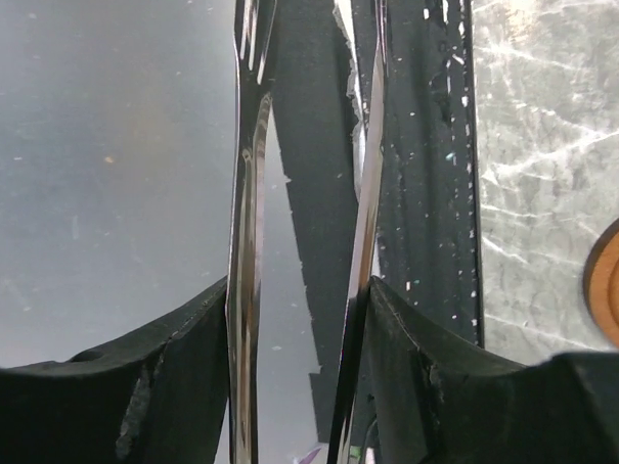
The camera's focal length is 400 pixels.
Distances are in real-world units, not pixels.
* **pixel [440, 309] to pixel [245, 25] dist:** 0.219 m
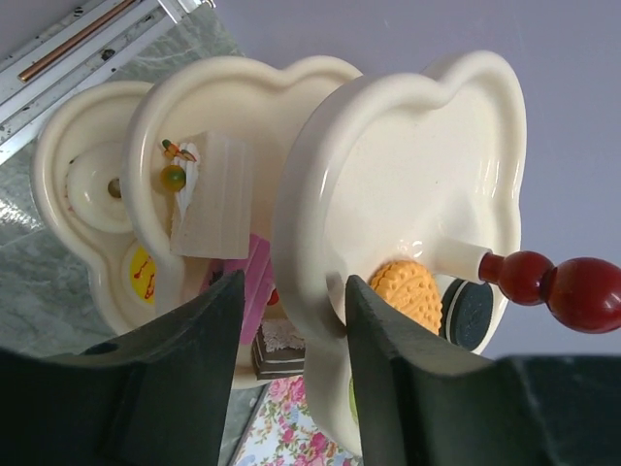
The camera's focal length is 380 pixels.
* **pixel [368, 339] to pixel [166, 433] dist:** 0.048 m
